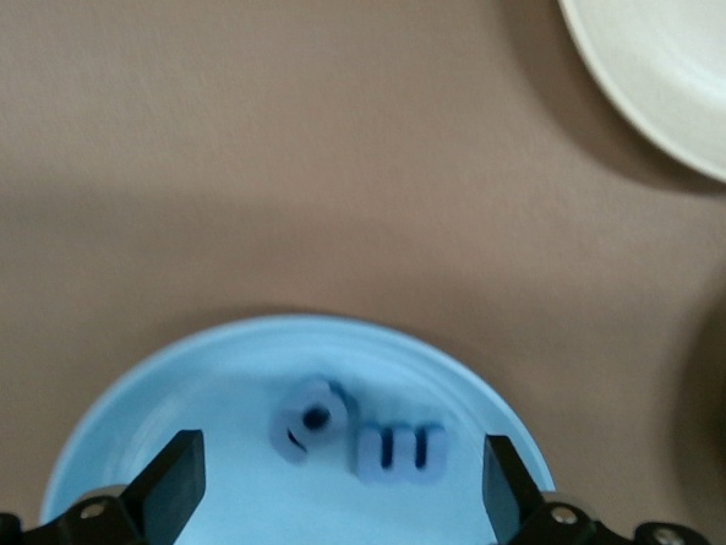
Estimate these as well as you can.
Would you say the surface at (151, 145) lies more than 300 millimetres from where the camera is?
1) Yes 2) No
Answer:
2
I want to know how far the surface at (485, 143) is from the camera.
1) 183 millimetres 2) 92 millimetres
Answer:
1
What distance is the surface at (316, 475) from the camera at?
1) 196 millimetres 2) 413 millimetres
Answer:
1
